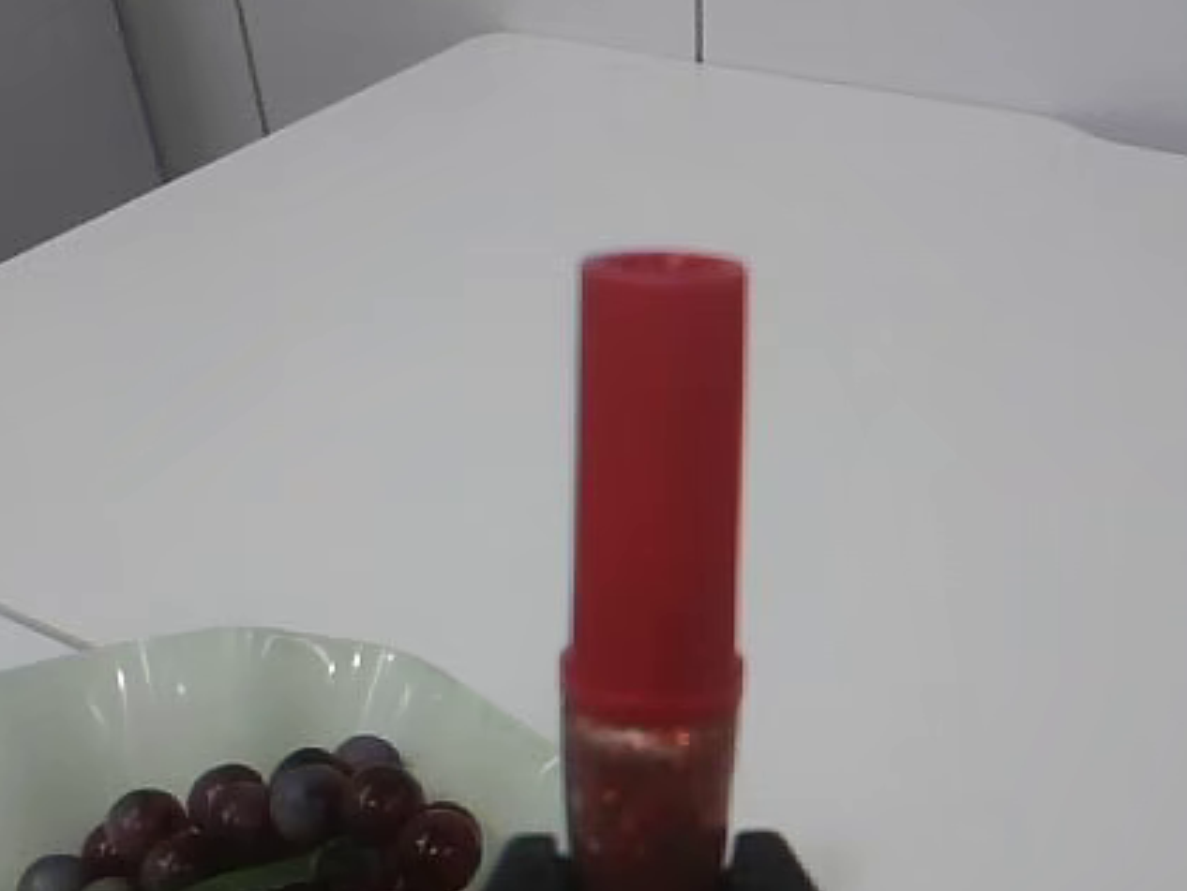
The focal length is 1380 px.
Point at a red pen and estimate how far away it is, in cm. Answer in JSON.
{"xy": [653, 667], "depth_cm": 9.9}
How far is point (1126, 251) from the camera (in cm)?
65.8
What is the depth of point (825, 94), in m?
0.843
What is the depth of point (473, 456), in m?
0.546
